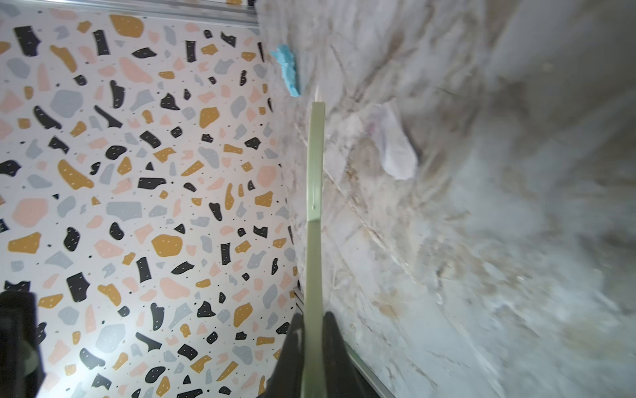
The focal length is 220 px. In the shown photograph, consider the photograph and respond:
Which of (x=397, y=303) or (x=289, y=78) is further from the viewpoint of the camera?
(x=289, y=78)

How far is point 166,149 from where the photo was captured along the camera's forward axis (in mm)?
561

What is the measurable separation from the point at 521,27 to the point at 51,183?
0.776 m

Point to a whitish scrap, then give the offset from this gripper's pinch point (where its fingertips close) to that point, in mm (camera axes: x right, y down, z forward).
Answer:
(396, 144), offset (74, -94, 102)

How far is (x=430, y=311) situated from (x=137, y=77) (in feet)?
2.397

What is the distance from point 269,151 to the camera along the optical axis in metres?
0.645

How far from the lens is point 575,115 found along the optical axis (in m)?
0.096

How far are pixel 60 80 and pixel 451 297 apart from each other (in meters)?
0.802

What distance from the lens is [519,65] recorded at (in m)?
0.111

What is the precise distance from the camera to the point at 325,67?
290mm

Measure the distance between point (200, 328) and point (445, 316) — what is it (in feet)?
1.973

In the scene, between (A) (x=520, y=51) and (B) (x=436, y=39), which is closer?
(A) (x=520, y=51)

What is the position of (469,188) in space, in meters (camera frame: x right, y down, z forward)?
(0.100, -0.005, 0.142)

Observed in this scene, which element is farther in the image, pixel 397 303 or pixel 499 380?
pixel 397 303

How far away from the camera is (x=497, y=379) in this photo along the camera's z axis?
5.67 inches

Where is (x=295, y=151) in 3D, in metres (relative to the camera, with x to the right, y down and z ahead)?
(-0.035, -0.085, 0.451)

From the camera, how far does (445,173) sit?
0.514ft

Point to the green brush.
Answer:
(315,206)

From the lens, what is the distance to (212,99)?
599 mm
